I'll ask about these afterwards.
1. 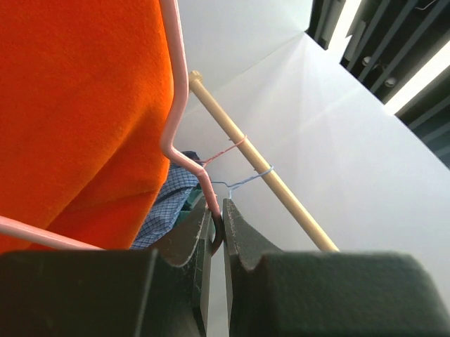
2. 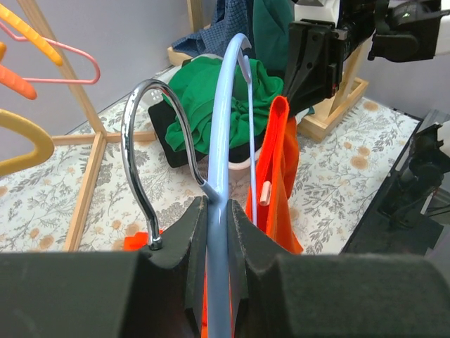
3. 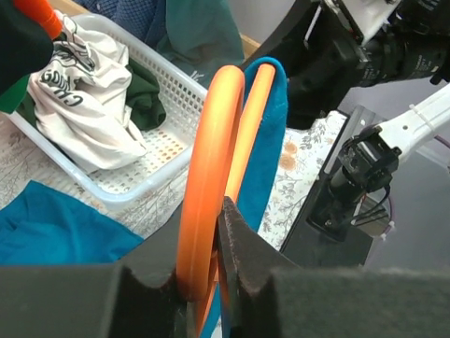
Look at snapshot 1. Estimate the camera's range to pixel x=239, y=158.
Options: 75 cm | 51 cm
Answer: 75 cm
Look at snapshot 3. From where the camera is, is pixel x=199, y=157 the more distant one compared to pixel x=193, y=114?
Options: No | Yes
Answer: No
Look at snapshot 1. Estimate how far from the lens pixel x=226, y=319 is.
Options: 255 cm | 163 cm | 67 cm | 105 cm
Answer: 67 cm
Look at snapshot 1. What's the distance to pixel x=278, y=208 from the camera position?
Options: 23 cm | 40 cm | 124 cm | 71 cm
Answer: 71 cm
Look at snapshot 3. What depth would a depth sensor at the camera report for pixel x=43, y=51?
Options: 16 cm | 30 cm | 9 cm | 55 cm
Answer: 30 cm
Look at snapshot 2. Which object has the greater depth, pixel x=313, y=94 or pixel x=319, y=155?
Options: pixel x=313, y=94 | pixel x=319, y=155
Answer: pixel x=319, y=155
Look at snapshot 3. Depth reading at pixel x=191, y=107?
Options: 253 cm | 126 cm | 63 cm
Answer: 63 cm
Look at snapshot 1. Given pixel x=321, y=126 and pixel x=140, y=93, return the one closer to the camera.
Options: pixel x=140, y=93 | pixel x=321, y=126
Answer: pixel x=140, y=93
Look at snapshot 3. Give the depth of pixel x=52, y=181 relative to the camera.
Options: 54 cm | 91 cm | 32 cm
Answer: 54 cm
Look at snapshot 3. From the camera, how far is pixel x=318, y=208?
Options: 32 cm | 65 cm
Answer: 65 cm
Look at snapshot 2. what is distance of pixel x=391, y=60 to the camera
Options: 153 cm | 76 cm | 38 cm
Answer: 38 cm
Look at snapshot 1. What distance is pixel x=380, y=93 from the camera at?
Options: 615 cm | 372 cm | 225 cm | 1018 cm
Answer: 225 cm
